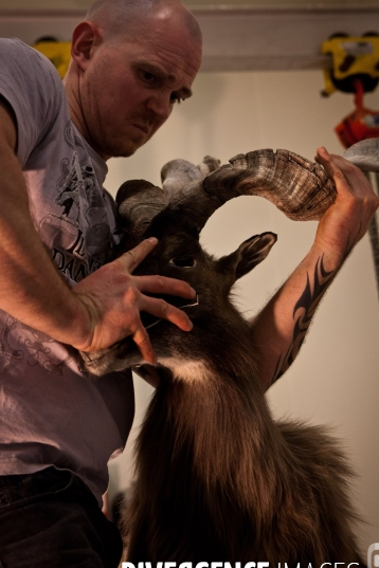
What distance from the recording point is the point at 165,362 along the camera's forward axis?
148 cm

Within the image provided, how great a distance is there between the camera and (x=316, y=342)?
3535 millimetres

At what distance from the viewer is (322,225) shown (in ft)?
5.23

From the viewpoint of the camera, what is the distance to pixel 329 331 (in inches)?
140

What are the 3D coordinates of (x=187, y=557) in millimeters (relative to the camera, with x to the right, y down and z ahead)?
(-4, 641, 1544)

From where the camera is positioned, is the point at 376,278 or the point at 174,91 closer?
the point at 174,91

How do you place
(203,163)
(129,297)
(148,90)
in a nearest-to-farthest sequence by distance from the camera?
(129,297) < (148,90) < (203,163)

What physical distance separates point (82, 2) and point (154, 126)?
2655mm

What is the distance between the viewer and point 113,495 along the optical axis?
3.08 meters

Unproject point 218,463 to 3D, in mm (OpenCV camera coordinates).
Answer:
(70, 432, 1586)

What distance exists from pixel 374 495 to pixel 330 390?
21.6 inches

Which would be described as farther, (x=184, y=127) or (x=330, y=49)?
(x=184, y=127)

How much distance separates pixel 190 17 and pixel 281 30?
1497 mm

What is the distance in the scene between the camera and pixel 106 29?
5.37 feet

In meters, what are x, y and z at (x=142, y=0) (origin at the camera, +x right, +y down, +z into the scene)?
(-0.12, -0.71, 1.64)

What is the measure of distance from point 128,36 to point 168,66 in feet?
0.43

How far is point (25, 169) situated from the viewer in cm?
129

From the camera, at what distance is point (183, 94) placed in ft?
5.54

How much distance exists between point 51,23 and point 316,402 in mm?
2251

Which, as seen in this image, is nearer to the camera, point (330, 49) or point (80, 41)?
point (80, 41)

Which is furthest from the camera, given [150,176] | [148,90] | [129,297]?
[150,176]

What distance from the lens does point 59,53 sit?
9.42 ft

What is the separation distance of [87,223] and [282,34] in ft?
6.49
